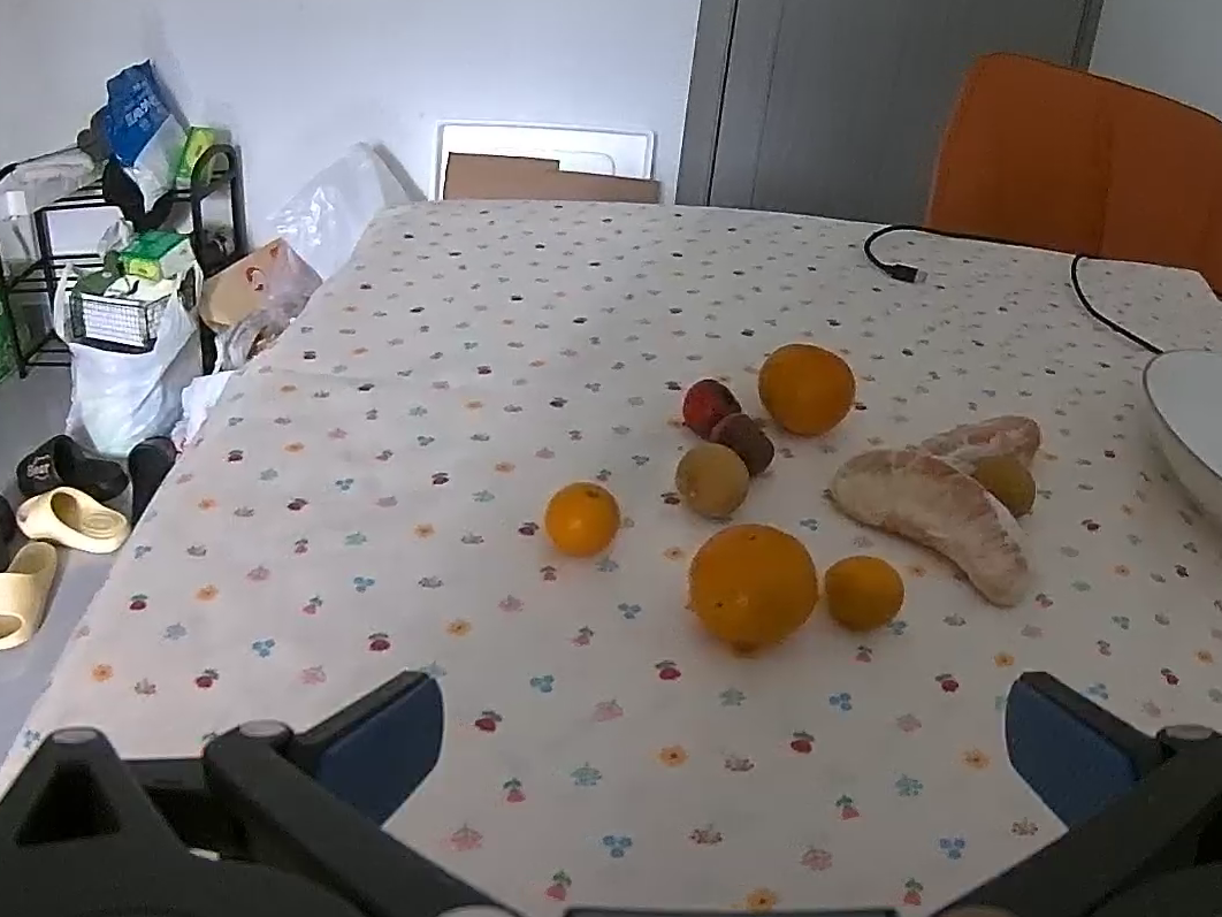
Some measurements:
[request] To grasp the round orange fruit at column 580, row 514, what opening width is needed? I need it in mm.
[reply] Approx. 25 mm.
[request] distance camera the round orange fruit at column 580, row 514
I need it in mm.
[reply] Approx. 281 mm.
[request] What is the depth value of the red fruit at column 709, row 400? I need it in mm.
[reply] Approx. 355 mm.
